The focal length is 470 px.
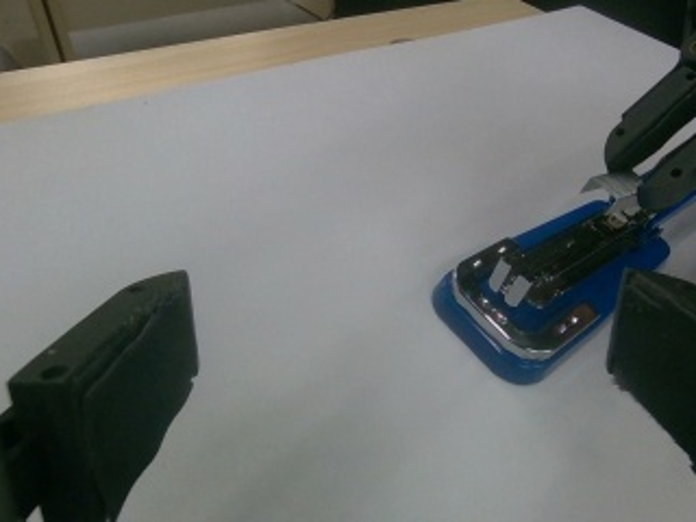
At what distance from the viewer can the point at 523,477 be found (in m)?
0.162

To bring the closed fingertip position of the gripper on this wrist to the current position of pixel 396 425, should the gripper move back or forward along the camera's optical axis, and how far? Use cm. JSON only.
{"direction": "forward", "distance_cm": 5.6}

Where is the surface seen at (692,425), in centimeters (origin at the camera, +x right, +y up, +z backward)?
(5.4, -2.6, -7.2)

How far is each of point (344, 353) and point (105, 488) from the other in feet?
0.413

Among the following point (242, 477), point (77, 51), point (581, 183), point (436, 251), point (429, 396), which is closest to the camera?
point (242, 477)

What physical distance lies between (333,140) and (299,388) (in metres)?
0.165

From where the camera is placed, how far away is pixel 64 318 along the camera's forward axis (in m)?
0.181

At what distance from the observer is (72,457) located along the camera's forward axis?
0.061 metres

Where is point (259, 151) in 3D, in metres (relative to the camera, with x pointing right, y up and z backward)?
(-0.050, 0.062, -0.269)

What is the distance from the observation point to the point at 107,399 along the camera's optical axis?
6.5cm

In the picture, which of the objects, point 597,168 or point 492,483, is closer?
point 492,483

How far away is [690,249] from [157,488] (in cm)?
28.7

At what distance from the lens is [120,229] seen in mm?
216

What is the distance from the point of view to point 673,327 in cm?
7.5

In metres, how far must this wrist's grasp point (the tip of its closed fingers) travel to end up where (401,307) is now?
0.094

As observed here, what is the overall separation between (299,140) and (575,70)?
11.08 inches

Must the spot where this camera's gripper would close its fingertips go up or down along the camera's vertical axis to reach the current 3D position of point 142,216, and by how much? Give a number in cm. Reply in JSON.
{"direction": "up", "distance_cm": 2.9}

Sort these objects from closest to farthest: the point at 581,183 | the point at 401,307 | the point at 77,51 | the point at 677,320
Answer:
the point at 677,320
the point at 401,307
the point at 581,183
the point at 77,51

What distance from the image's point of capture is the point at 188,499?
0.145 m

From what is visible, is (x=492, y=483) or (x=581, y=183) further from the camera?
(x=581, y=183)

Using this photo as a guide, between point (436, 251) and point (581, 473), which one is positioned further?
point (436, 251)

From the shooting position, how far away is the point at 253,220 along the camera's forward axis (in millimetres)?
231

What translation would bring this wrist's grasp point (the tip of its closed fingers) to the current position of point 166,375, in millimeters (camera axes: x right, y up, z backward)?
(-42, -12, 33)

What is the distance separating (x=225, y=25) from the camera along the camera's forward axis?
1.491m

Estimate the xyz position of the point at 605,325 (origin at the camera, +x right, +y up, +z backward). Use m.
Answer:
(0.117, -0.029, -0.211)

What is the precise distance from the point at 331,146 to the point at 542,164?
136 mm

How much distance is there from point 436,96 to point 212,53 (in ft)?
0.621
